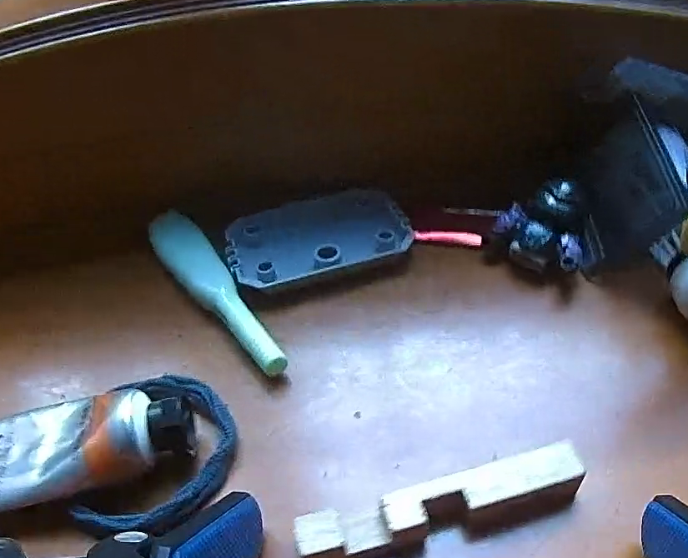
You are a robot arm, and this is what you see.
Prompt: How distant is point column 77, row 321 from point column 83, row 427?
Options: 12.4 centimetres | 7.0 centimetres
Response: 7.0 centimetres

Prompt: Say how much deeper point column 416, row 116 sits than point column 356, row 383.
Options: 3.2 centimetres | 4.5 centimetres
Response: 4.5 centimetres

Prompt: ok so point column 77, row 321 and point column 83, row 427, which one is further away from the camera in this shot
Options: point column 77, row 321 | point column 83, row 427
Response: point column 77, row 321

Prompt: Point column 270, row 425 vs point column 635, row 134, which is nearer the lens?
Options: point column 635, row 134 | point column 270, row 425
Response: point column 270, row 425

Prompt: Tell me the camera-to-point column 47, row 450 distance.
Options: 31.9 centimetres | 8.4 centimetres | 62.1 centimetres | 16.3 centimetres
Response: 16.3 centimetres

